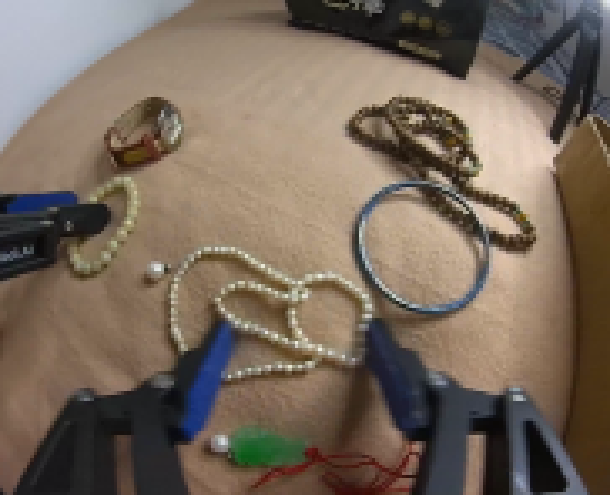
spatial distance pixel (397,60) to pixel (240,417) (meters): 0.313
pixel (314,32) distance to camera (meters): 0.265
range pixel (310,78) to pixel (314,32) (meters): 0.130
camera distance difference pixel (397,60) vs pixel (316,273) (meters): 0.107
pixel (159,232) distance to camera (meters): 0.136
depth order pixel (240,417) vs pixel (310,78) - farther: pixel (310,78)
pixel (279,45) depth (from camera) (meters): 0.242
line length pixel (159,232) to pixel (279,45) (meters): 0.234
